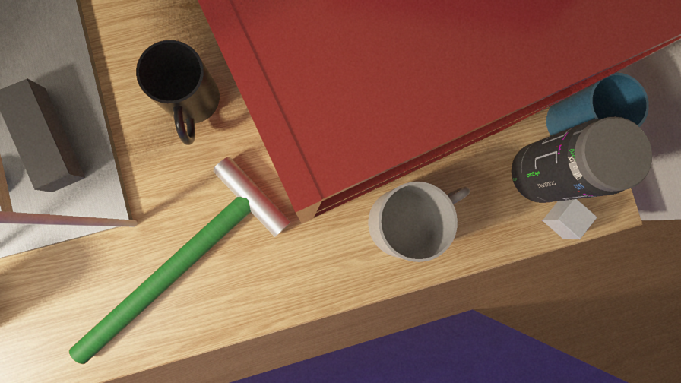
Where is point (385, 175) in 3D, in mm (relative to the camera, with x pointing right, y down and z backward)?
(40, -14, -381)

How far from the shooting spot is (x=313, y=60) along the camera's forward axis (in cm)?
22.6

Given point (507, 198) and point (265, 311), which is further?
point (507, 198)

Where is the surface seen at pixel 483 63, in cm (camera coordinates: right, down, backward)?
(7.7, -7.0, -23.3)

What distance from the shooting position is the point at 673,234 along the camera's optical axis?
4.759 ft

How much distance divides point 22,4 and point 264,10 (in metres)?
0.48

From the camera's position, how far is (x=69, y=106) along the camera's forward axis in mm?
519

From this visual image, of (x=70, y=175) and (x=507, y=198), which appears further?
(x=507, y=198)

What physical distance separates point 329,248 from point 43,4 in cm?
46.2

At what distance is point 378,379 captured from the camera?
39.66 inches

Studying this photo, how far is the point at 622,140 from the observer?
42.5 cm

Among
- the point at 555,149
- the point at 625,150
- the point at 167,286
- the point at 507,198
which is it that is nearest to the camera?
the point at 625,150

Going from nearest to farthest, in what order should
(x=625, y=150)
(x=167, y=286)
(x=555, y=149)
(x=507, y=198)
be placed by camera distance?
(x=625, y=150) → (x=555, y=149) → (x=167, y=286) → (x=507, y=198)

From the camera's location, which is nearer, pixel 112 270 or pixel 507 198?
pixel 112 270

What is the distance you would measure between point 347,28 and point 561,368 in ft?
2.75

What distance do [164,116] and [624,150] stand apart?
516mm

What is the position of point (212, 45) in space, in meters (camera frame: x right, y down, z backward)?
(-0.164, -0.188, -0.552)

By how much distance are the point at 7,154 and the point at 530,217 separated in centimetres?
64.9

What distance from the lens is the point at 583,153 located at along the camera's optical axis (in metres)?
0.42

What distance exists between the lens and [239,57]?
22.3 cm

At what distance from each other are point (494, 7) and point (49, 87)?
1.707ft

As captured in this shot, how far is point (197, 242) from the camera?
50.3 centimetres

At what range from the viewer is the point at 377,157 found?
0.735 ft
